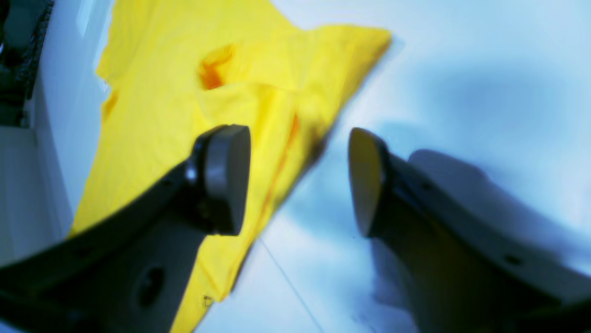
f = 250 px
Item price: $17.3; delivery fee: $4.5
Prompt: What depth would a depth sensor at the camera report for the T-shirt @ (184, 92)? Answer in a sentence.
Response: The image puts the T-shirt @ (184, 92) at a depth of 29.8 centimeters.

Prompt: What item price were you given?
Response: $17.3

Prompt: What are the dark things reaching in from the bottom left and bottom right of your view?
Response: My gripper's fingers

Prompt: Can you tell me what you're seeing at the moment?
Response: I see a piece of fabric lying on a pale, smooth surface, with my two dark gripper fingers in the foreground.

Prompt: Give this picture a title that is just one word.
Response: Laundry

